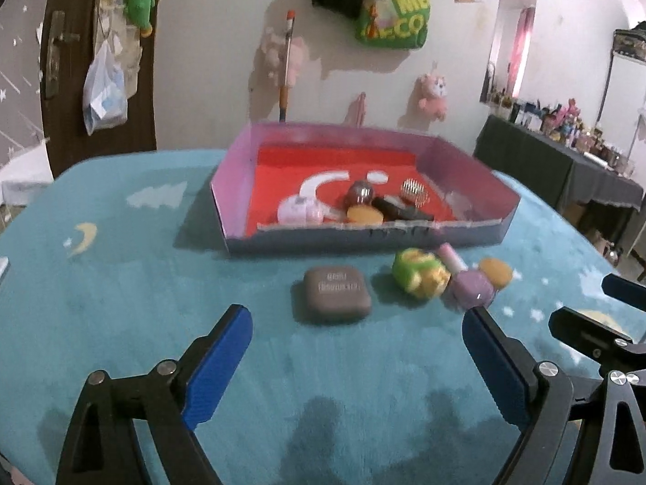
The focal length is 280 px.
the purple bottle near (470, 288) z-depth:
22.1 cm
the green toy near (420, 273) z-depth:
21.3 cm
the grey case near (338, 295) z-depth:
19.7 cm
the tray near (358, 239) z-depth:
24.9 cm
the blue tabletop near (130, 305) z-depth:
16.6 cm
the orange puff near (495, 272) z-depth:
24.6 cm
